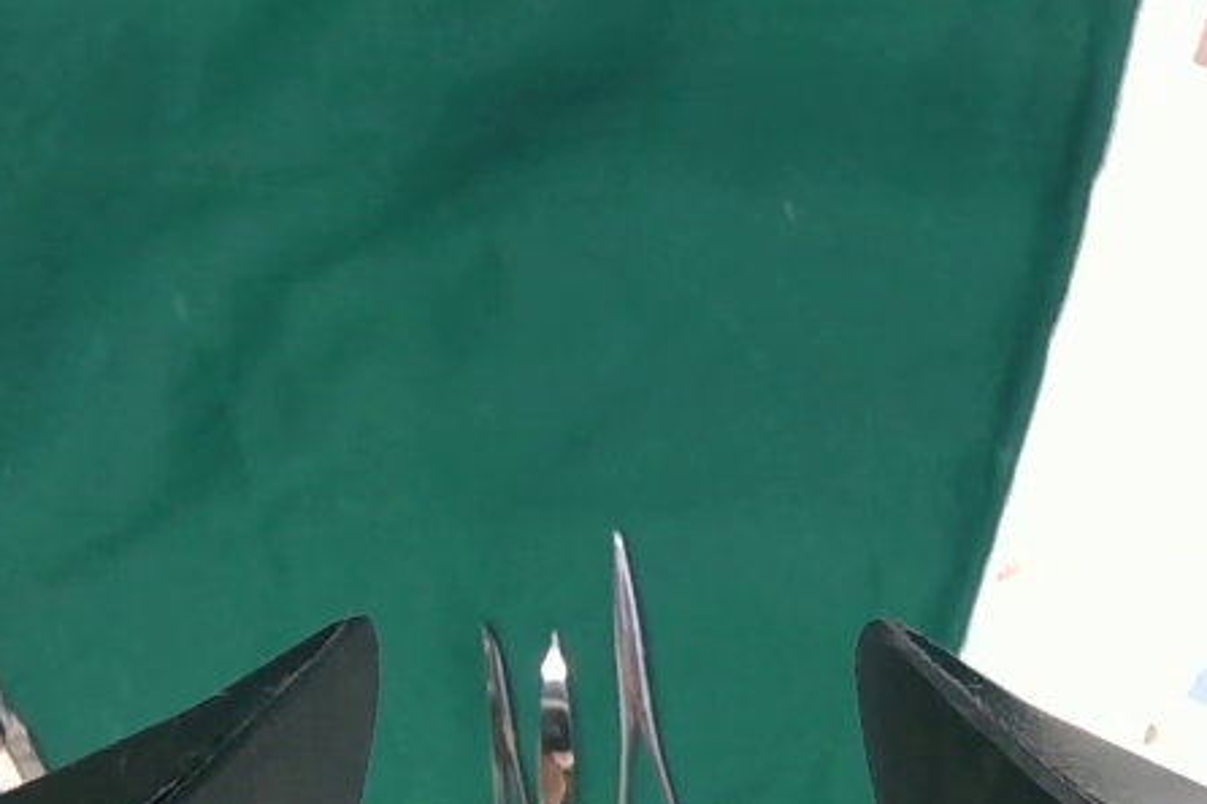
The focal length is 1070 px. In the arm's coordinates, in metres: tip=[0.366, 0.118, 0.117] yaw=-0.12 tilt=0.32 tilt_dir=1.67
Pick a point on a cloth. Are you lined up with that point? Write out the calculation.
Cloth: pixel (269, 239)
Going straight down, the gripper lands at: (653, 341)
Error right in the picture ≈ -0.082 m
Error up in the picture ≈ 0.023 m
Picture right, in the arm's axes = (cos(yaw), sin(yaw)) = (cos(-0.12), sin(-0.12)) = (0.993, -0.120)
Picture up, in the arm's axes = (-sin(yaw), cos(yaw)) = (0.120, 0.993)
Move = error right · picture right + error up · picture up = -0.082 · (0.993, -0.120) + 0.023 · (0.120, 0.993) = (-0.079, 0.033) m
New position = tip + move = (0.366, 0.118) + (-0.079, 0.033) = (0.287, 0.151) m
Distance to move = √((-0.079)² + 0.033²) = 0.086 m
Lined up (within 0.02 m)? 0.086 ≥ 0.02, so no
